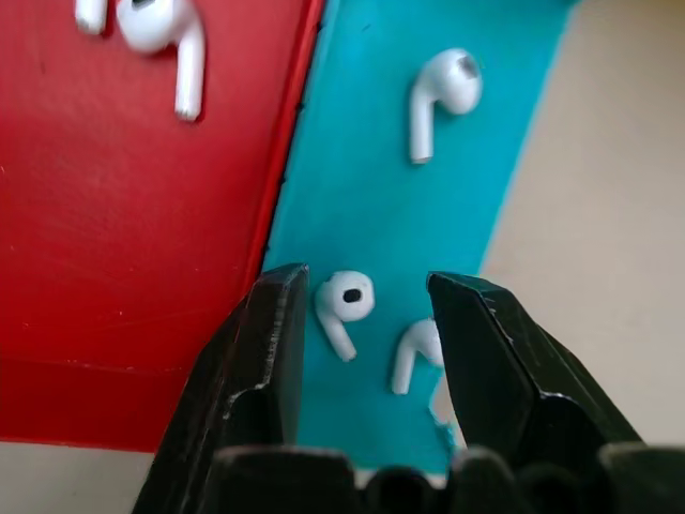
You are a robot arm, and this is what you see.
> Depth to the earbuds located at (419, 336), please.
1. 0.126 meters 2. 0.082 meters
1.
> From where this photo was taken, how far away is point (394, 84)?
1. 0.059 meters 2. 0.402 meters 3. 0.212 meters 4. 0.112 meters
4.
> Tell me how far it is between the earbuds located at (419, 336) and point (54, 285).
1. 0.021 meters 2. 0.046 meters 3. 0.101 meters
3.
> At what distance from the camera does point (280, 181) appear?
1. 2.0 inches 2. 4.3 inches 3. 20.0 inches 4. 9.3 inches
2.
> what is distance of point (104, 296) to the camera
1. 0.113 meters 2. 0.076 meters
1.
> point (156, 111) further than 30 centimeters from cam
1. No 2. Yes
1.
